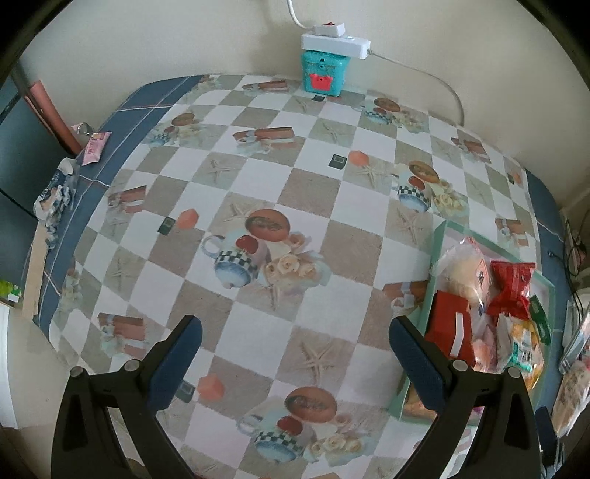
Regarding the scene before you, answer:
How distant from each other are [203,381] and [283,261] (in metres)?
0.159

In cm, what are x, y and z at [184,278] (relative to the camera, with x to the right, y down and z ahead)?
(-12.7, 2.9, 23.9)

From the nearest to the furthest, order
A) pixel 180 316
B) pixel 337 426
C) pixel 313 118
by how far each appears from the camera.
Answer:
pixel 337 426
pixel 180 316
pixel 313 118

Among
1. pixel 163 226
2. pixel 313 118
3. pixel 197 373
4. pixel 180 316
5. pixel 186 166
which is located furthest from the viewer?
pixel 313 118

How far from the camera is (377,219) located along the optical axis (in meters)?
0.260

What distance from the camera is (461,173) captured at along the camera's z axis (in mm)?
288

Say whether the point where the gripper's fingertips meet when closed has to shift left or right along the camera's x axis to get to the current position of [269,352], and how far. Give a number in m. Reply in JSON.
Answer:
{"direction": "left", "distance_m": 0.024}

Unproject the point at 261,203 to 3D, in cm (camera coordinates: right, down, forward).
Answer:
(-4.0, -6.1, 27.1)

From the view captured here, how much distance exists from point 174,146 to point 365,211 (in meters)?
0.323

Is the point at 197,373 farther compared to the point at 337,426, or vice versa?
the point at 197,373

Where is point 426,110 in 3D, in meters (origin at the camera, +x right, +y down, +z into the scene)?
(0.277, -0.298, 0.343)

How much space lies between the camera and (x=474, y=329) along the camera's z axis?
0.633ft

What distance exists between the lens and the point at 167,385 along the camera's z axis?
0.066 m

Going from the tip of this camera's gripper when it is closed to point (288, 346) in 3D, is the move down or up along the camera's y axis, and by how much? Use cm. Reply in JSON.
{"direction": "down", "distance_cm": 5.9}

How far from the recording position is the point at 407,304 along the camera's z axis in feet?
0.733

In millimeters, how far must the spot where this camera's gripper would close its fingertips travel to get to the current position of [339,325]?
108

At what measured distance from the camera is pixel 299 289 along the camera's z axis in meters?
0.233

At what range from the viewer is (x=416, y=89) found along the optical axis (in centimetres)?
32.0

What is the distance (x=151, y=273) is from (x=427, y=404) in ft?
0.960

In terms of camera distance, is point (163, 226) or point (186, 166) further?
point (186, 166)

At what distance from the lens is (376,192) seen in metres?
0.273

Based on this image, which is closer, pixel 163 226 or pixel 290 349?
pixel 290 349

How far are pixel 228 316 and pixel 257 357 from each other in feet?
0.171

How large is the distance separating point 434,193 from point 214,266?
311 millimetres

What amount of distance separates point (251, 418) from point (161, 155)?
40.2 cm

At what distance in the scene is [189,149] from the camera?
312 mm

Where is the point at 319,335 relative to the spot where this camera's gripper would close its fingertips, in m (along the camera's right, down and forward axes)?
(0.026, 0.048, 0.086)
